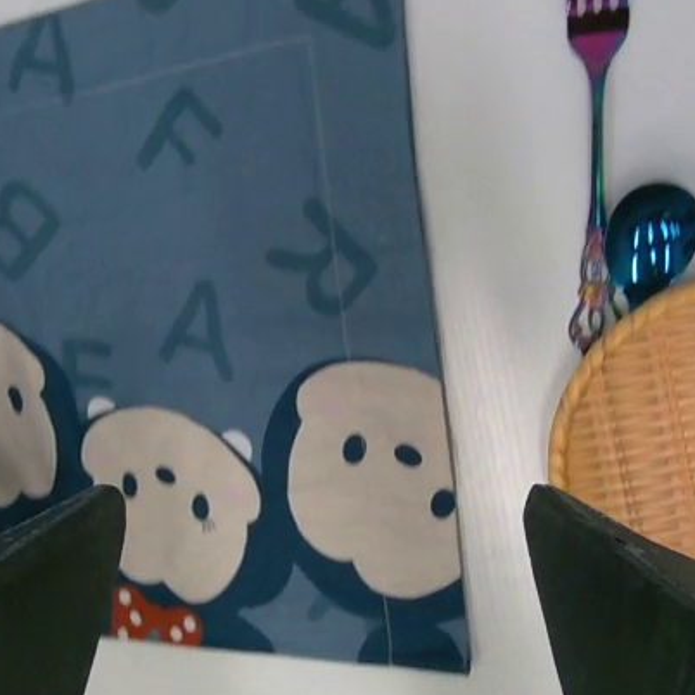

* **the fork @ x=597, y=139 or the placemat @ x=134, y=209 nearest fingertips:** fork
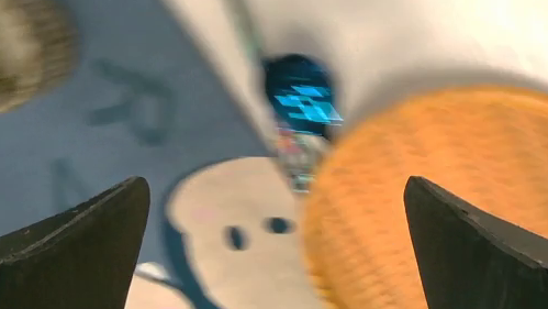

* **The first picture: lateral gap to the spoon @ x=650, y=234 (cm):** right: 14.1
